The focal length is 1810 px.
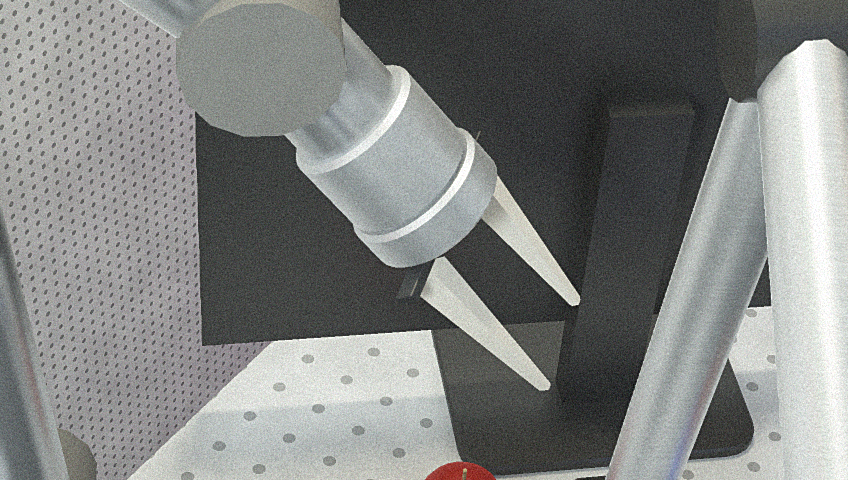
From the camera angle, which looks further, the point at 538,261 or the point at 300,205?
the point at 300,205

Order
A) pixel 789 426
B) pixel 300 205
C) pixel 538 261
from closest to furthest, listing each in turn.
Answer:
pixel 789 426, pixel 538 261, pixel 300 205

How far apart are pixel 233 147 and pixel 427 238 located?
0.920 ft

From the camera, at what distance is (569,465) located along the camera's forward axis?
128.7cm

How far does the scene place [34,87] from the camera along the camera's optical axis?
1.409 metres

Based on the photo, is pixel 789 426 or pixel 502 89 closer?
pixel 789 426

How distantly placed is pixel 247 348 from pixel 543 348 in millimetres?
627

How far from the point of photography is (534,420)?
131.2 centimetres

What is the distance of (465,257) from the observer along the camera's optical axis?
1.244 metres

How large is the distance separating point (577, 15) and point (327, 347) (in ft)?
1.224

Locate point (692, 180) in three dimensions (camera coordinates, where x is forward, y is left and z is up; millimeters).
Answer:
(1228, -182, 40)

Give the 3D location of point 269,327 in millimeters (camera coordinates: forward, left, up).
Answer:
(1260, 108, -61)

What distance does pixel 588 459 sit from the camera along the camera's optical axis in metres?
1.289

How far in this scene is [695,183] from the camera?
4.036ft

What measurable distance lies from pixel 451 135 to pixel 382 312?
38.2cm

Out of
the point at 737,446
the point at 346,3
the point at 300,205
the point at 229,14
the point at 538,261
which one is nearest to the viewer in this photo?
the point at 229,14

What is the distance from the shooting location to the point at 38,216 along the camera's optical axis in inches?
58.59

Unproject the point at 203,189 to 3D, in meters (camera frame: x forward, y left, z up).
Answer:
(1.165, 0.142, 0.033)

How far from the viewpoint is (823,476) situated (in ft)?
2.183

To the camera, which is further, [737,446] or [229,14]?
[737,446]

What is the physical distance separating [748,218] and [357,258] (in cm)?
41.9

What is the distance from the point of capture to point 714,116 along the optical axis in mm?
1191

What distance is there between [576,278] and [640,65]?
177 mm
